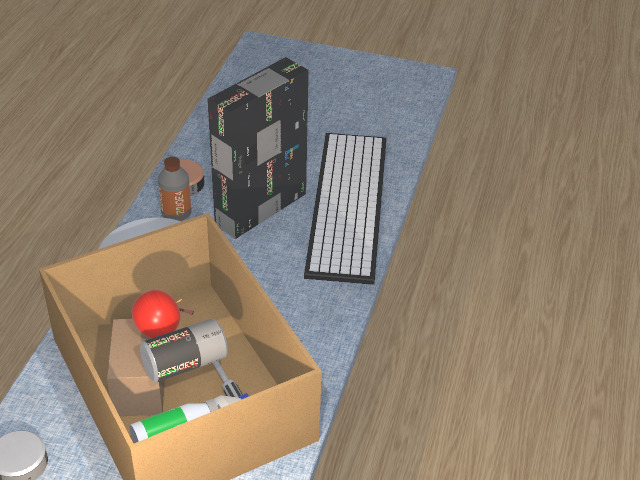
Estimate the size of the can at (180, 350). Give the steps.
Real size ≈ 13.0 cm
Opposite edges: (143, 363), (224, 336)
Size in the image = √((224 - 143)² + (363 - 336)²) = 85 px
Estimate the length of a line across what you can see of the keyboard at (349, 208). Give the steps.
Real size ≈ 12.7 cm
Opposite edges: (315, 205), (379, 211)
Size in the image = √((379 - 315)² + (211 - 205)²) = 64 px
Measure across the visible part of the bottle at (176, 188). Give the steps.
Real size ≈ 5.7 cm
Opposite edges: (159, 190), (189, 187)
Size in the image = √((189 - 159)² + (190 - 187)²) = 30 px
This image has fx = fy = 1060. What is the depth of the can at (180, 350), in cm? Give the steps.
Depth = focal length · real size / size in the image = 1060 · 13.0 / 85 = 162.1 cm
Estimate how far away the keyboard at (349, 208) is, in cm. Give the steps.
Depth = focal length · real size / size in the image = 1060 · 12.7 / 64 = 210.3 cm
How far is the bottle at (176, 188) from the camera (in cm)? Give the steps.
Depth = focal length · real size / size in the image = 1060 · 5.7 / 30 = 201.4 cm
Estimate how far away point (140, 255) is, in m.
1.788
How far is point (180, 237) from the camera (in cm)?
180.9
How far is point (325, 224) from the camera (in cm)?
203.5
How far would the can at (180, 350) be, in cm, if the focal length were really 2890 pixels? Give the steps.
Depth = focal length · real size / size in the image = 2890 · 13.0 / 85 = 442.0 cm
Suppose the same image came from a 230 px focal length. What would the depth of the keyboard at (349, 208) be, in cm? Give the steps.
Depth = focal length · real size / size in the image = 230 · 12.7 / 64 = 45.6 cm
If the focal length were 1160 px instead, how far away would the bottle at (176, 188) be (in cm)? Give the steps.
Depth = focal length · real size / size in the image = 1160 · 5.7 / 30 = 220.4 cm
